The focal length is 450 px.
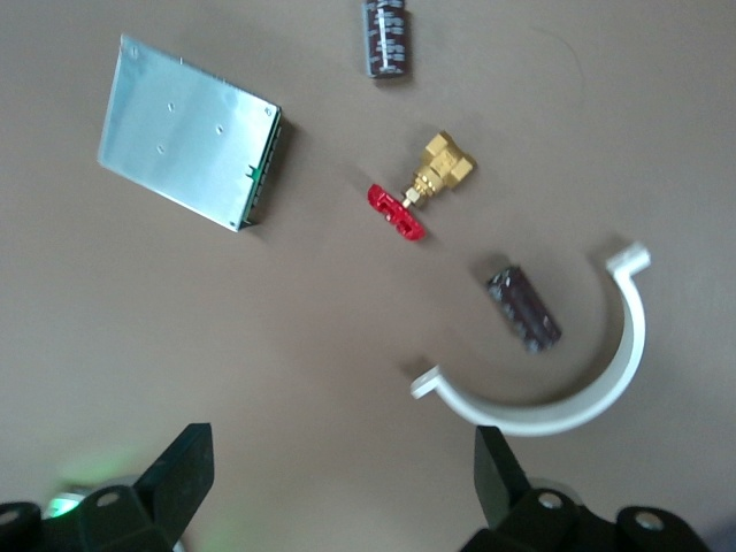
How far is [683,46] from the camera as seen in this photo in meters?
0.283

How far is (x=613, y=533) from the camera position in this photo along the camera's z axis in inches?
3.90

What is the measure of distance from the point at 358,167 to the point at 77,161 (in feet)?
0.855

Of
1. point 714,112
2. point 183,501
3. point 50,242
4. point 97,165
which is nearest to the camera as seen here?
point 183,501

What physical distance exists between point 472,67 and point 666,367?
0.879 ft

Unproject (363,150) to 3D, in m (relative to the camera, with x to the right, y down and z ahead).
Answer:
(-0.006, -0.101, 0.344)

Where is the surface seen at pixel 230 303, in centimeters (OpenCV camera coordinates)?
(-12.8, 2.0, 40.5)

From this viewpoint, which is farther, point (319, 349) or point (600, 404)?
point (319, 349)

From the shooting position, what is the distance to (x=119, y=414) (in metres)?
0.470

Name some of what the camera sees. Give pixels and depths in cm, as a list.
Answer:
- white curved bracket (598, 395): 33.8 cm
- grey metal box (190, 131): 32.9 cm

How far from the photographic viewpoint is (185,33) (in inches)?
13.70

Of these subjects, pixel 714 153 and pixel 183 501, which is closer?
pixel 183 501

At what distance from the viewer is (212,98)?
31.9 centimetres

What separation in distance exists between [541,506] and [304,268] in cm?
30.1

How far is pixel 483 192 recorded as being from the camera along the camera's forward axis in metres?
0.333

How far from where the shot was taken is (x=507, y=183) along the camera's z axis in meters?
0.328

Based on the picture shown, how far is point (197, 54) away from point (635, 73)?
32.1 cm

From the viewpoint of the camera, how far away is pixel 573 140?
1.020ft
